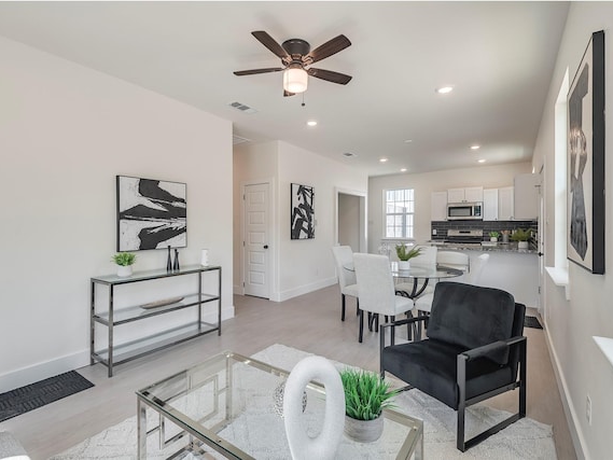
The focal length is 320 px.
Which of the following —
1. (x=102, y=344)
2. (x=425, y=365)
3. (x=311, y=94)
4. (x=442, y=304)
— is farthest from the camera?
(x=311, y=94)

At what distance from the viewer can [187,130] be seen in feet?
12.4

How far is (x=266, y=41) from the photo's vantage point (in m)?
2.14

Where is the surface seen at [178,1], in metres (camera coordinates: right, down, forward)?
(-0.83, -1.48, 2.05)

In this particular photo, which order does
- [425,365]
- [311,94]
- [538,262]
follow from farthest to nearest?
[538,262] → [311,94] → [425,365]

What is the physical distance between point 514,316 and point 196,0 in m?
2.92

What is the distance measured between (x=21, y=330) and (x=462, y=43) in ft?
13.8

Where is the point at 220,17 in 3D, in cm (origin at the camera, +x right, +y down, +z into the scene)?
(-61, -148, 223)

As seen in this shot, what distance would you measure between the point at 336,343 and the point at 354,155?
4106mm

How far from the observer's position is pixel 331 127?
187 inches

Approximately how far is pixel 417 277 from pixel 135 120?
11.0ft

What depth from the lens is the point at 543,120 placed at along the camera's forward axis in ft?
13.8

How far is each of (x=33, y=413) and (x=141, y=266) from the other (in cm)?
148

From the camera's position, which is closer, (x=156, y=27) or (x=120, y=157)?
(x=156, y=27)

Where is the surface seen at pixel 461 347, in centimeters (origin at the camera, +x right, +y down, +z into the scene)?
(109, 83, 234)

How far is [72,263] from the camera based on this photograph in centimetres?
279

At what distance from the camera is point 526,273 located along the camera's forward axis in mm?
5036

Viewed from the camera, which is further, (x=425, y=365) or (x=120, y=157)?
(x=120, y=157)

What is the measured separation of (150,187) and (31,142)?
1.03m

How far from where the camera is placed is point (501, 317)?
2.19 meters

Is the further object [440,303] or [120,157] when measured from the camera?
[120,157]

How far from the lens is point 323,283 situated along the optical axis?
6.65 metres

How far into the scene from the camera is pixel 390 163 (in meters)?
7.39
